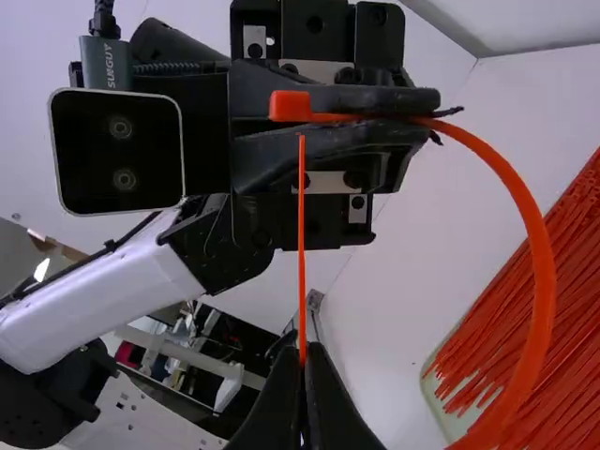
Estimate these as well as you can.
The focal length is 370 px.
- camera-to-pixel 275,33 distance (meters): 0.145
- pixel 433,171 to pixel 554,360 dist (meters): 0.431
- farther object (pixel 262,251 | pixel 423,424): pixel 423,424
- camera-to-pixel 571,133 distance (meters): 0.456
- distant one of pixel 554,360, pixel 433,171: pixel 433,171
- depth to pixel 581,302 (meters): 0.345
